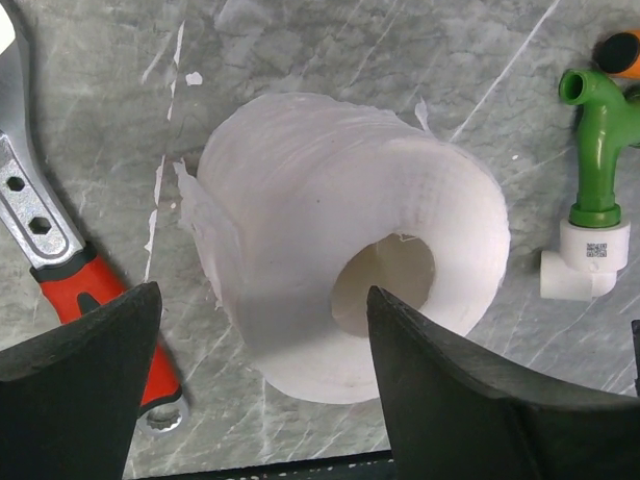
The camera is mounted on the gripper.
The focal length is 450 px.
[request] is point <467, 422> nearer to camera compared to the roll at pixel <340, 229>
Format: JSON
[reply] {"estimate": true}
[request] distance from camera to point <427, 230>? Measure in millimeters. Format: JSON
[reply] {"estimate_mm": 151}
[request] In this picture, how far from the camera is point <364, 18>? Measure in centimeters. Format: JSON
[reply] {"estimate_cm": 21.6}
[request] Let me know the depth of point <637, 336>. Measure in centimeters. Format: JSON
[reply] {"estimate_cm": 25.3}
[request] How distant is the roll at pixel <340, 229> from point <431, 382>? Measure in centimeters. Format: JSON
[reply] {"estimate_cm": 5.9}
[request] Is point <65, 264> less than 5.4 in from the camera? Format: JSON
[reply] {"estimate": false}
